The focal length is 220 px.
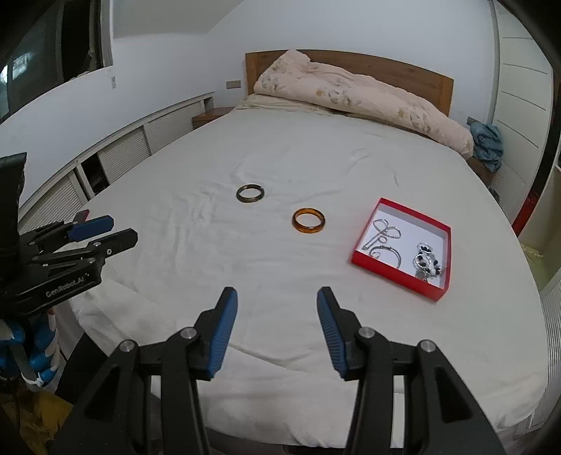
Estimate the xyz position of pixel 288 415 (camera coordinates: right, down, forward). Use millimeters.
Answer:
(15, 236, 208)

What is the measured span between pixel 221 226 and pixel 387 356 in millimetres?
465

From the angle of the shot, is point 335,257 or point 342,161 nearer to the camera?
point 335,257

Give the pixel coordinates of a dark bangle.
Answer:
(250, 193)

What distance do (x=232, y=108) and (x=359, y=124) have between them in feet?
4.493

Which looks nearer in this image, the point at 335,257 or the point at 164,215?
the point at 335,257

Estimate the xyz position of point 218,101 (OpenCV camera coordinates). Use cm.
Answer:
(-63.7, -145.7, 194.8)

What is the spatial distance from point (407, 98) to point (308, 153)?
3.645 ft

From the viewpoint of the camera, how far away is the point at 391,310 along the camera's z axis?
31.9 cm

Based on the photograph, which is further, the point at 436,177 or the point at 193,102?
the point at 193,102

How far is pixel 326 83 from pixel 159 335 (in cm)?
166.4

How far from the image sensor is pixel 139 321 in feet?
1.019

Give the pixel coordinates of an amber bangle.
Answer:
(309, 219)

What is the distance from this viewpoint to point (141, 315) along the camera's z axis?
321mm

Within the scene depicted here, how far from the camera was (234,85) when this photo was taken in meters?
1.764

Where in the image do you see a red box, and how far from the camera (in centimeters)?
(393, 273), 34.6 centimeters

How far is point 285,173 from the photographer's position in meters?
0.659

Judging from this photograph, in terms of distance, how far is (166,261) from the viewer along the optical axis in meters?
0.416

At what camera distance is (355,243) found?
436mm

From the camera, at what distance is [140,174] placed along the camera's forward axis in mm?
754
